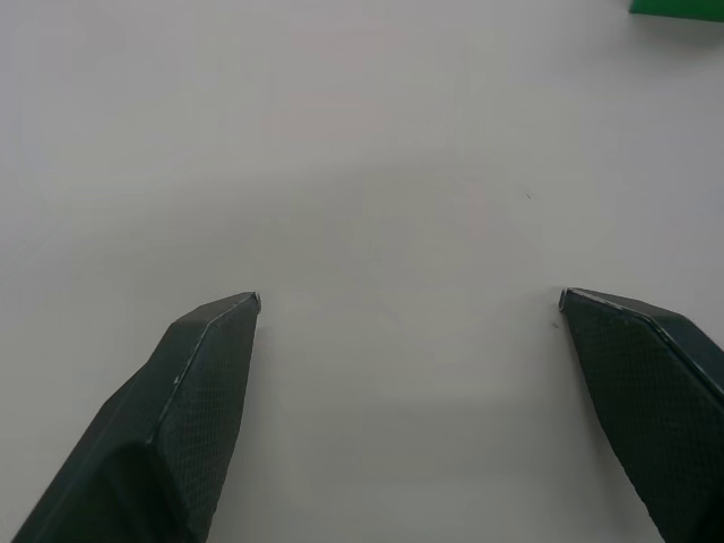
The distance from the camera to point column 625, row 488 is 85 mm.
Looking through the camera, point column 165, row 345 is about 69 mm away.
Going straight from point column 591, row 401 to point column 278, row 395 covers 66 mm.
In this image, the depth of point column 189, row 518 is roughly 62 mm.
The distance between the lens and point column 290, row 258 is 111 mm.
